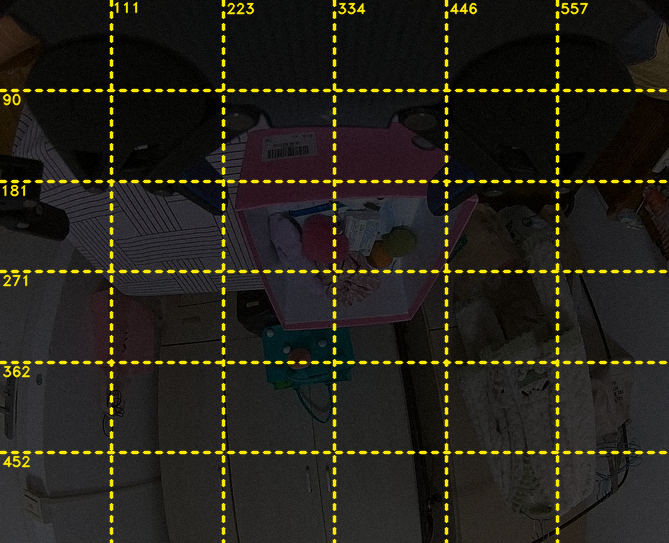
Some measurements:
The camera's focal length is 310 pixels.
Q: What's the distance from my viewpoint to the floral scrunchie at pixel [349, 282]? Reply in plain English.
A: The camera is 0.426 metres from the floral scrunchie at pixel [349, 282].
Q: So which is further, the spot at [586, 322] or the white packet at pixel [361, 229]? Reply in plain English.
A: The spot at [586, 322] sits farther back.
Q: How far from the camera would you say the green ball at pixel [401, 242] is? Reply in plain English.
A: 0.415 metres.
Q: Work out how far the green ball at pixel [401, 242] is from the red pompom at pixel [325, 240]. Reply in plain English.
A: Around 0.113 metres.
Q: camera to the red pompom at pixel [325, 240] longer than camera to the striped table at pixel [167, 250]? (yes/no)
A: no
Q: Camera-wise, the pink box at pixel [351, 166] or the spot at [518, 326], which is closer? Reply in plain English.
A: Going with the pink box at pixel [351, 166].
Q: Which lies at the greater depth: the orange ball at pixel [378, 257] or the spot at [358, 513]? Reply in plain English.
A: That would be the spot at [358, 513].
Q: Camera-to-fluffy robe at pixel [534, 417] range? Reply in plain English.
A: 0.722 metres, roughly.
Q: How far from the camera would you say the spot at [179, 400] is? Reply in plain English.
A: It's 1.125 metres away.
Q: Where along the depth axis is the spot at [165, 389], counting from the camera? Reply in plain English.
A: The camera is 1.149 metres from the spot at [165, 389].
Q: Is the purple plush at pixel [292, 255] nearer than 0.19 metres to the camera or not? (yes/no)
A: no
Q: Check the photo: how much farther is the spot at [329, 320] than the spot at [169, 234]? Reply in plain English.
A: Looks like 0.074 metres.
